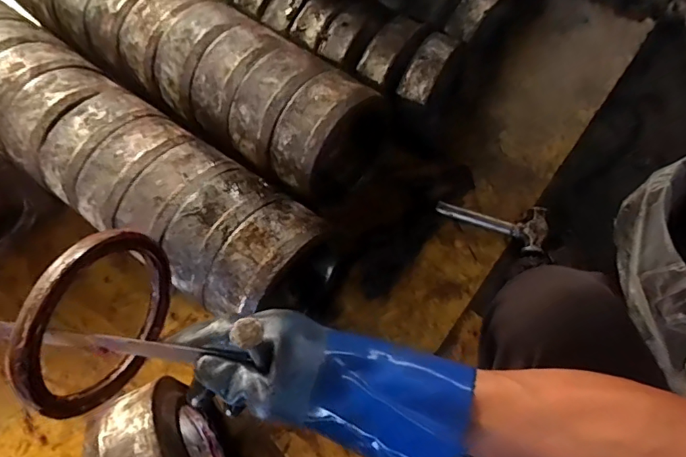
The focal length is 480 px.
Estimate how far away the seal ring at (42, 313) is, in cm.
40.3
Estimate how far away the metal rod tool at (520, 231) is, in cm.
94.9
